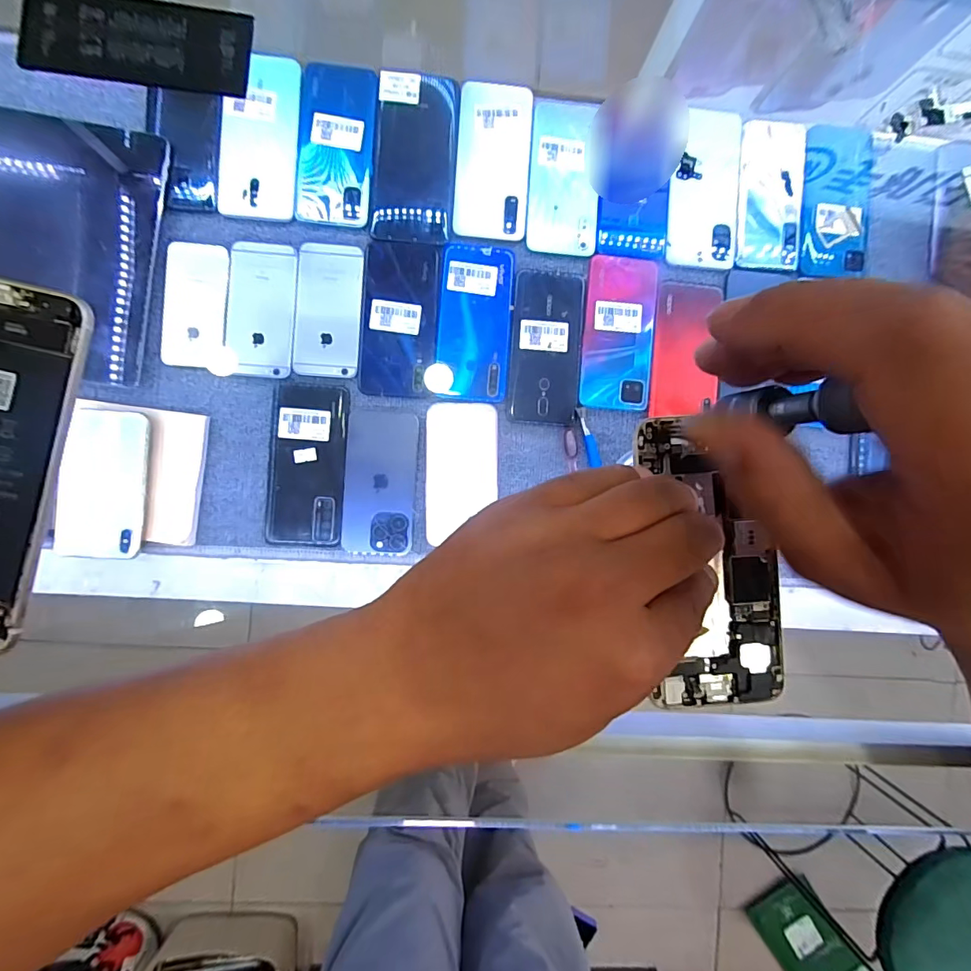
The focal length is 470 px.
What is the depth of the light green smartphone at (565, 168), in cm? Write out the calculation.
Edge pixels: (568, 101), (559, 255)
True size across the line of sight ~ 16.2 cm
Size in the image = sqrt((568 - 559)**2 + (255 - 101)**2) = 154 px
Distance = focal length * true size / size in the image = 470 * 16.2 / 154 = 49.4 cm
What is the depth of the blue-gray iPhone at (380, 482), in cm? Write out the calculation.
Edge pixels: (385, 409), (375, 555)
True size across the line of sight ~ 15.0 cm
Size in the image = sqrt((385 - 375)**2 + (555 - 409)**2) = 146 px
Distance = focal length * true size / size in the image = 470 * 15.0 / 146 = 48.3 cm
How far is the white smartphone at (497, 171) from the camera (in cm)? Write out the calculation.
Edge pixels: (497, 83), (488, 239)
True size across the line of sight ~ 16.3 cm
Size in the image = sqrt((497 - 488)**2 + (239 - 83)**2) = 156 px
Distance = focal length * true size / size in the image = 470 * 16.3 / 156 = 49.1 cm
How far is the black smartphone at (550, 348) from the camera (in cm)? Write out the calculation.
Edge pixels: (553, 271), (540, 423)
True size across the line of sight ~ 16.0 cm
Size in the image = sqrt((553 - 540)**2 + (423 - 271)**2) = 153 px
Distance = focal length * true size / size in the image = 470 * 16.0 / 153 = 49.2 cm
